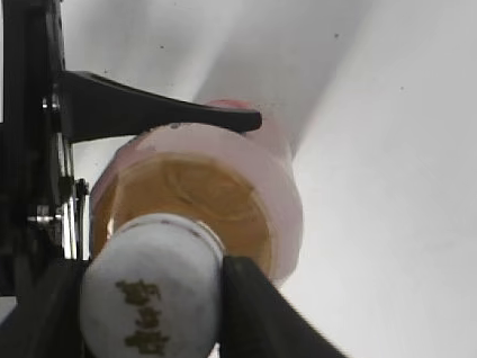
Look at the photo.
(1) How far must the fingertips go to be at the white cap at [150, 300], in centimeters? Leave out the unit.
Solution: 1.7
